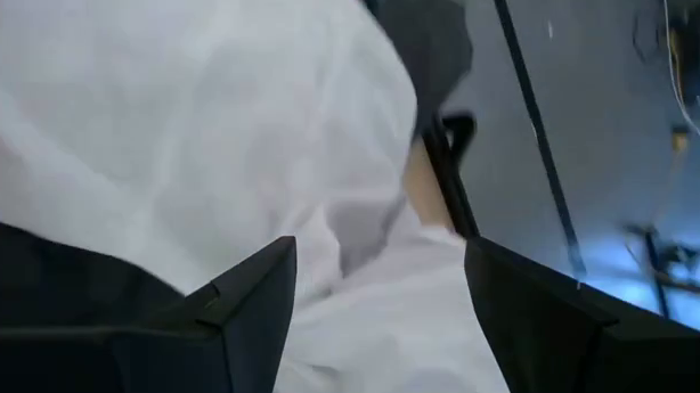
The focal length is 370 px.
Relative to the camera, the spot at x=660, y=49 sits at a depth of 7 feet.
From the viewpoint of this photo, the spot at x=571, y=109 is 6 feet away.
The spot at x=666, y=180 sits deeper in the scene than the spot at x=542, y=344, by 8 feet.
The spot at x=657, y=171 appears at a camera distance of 8 feet.
Relative to the camera, the spot at x=650, y=81 sits at a depth of 7 feet.
The distance of the spot at x=650, y=81 from the spot at x=666, y=180 is about 2 feet.
